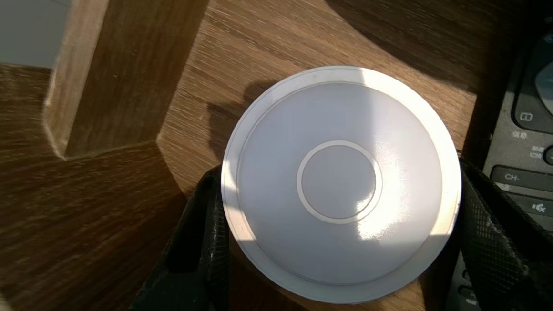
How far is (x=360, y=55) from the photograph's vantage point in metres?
0.153

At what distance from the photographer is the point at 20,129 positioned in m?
0.111

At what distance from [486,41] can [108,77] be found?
0.166 metres

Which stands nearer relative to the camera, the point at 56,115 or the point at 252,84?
the point at 56,115

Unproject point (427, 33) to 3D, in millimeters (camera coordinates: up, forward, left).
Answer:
(58, 146, -72)

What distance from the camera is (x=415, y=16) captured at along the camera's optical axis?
14.6 centimetres

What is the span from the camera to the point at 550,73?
119mm

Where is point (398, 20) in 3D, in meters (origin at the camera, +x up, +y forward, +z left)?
(0.065, 0.148, -0.059)

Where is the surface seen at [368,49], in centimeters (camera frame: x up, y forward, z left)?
(5.2, 15.2, -4.5)

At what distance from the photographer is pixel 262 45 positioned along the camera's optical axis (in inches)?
6.40

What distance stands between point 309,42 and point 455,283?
0.445 feet

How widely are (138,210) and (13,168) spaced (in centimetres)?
5.1

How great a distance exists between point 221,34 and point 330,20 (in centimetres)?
5.7

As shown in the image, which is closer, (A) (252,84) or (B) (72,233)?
(B) (72,233)

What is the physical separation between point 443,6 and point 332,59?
0.055 meters

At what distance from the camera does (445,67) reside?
0.146m

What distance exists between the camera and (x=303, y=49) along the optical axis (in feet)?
0.520

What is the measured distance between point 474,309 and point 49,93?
0.205m

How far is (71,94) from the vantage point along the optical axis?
0.381 ft

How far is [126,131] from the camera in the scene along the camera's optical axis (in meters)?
0.153
